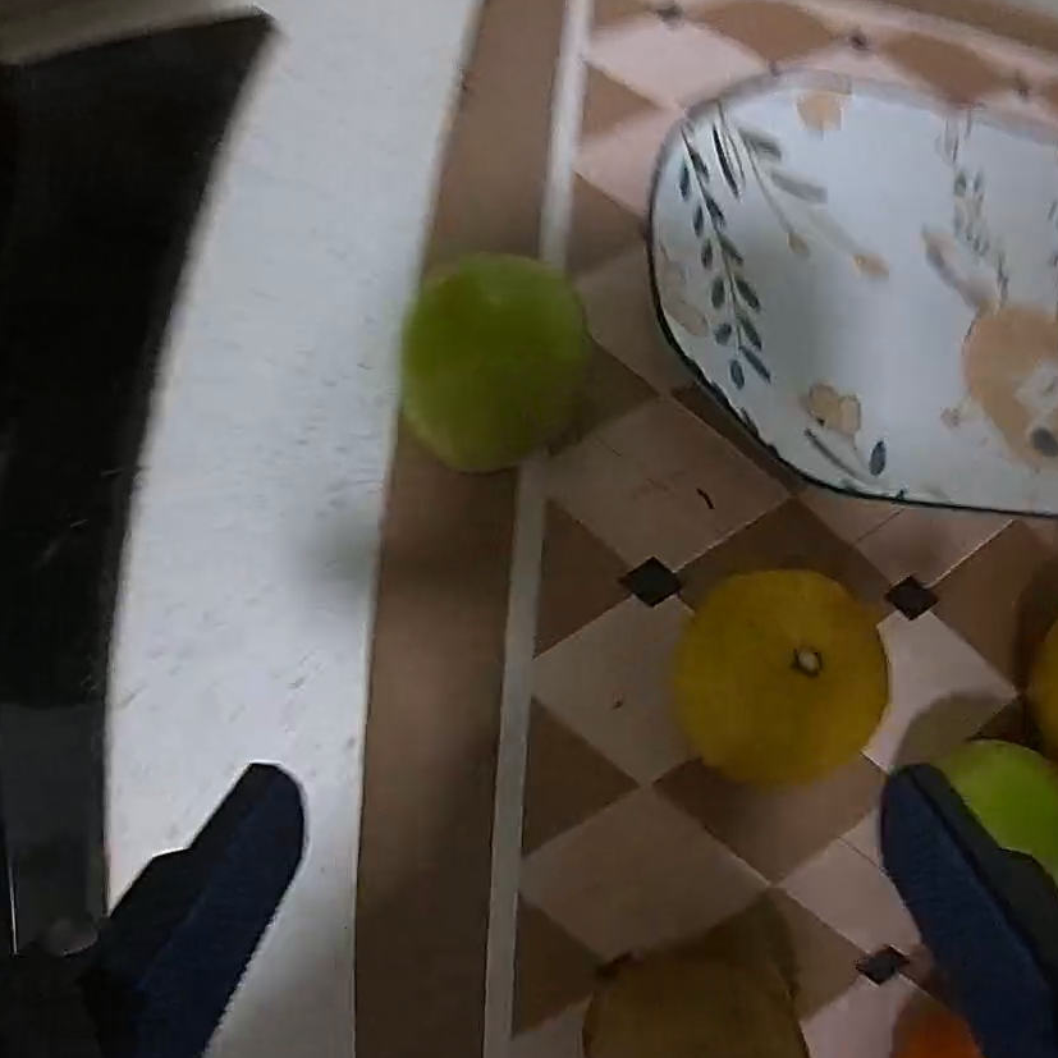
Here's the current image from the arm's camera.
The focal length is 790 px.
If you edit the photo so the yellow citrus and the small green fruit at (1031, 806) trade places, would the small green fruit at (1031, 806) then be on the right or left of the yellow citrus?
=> left
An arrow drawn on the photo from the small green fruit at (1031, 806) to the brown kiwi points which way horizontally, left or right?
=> left
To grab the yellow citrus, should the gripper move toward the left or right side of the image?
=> right
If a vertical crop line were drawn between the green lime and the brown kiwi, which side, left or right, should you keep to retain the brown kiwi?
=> right
